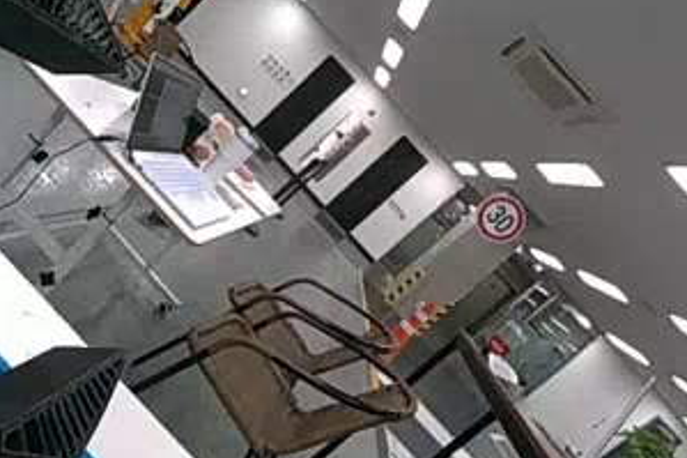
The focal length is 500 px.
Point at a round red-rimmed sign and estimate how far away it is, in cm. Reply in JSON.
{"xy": [499, 210], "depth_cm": 472.7}
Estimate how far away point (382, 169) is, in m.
9.24
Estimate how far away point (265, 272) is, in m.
4.15
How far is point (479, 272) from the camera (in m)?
7.90
